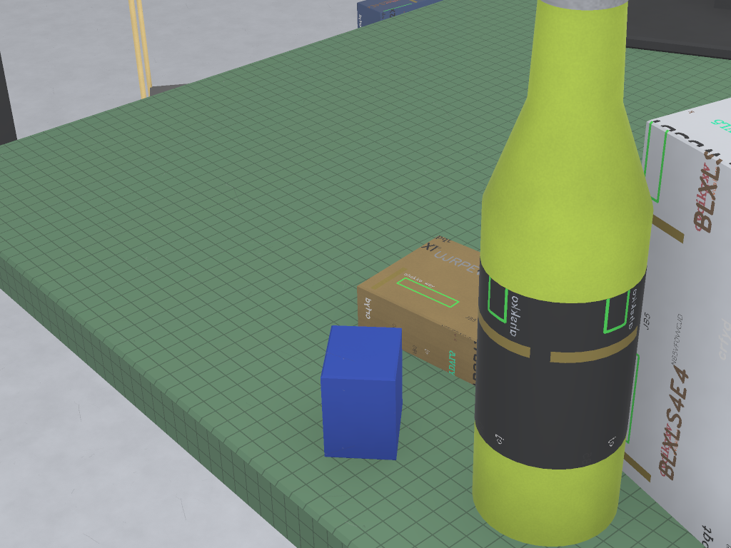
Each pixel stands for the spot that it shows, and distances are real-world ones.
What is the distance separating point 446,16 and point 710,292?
0.60 m

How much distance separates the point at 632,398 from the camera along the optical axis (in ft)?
1.60

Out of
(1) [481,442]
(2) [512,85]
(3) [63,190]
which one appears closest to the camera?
(1) [481,442]

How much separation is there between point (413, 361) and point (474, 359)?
37 millimetres

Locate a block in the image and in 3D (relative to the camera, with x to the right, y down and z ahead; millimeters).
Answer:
[362, 392], at (-1, 49, 500)

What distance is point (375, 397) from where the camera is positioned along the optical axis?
500mm

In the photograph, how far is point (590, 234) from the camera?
0.40 metres

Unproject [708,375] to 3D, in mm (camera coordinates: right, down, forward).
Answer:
(126, 37, 439)

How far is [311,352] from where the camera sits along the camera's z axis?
0.59 metres

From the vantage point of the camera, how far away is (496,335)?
1.427ft

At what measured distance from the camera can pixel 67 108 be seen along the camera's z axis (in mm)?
2737

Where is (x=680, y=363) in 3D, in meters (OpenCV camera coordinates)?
(0.119, 0.034, 0.452)

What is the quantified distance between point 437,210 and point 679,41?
30.4 centimetres

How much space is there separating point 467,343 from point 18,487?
1.25m

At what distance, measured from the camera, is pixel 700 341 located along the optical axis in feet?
1.44

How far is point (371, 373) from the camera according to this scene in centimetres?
49.8

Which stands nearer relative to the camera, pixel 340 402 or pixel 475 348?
pixel 340 402

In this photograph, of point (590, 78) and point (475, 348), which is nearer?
point (590, 78)
